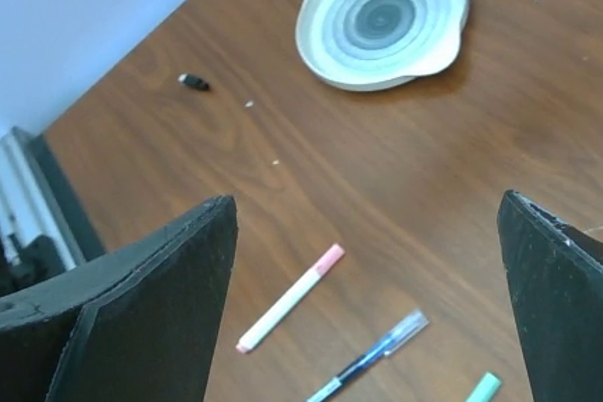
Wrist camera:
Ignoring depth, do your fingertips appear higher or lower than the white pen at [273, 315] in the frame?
higher
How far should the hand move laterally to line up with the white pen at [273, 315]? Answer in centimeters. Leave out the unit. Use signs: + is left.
+8.3
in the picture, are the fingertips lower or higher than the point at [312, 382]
higher
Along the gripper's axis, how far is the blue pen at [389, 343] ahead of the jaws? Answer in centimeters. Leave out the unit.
7.1
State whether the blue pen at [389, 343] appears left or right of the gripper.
right
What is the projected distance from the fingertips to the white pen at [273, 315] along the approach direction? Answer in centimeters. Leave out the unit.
10.5
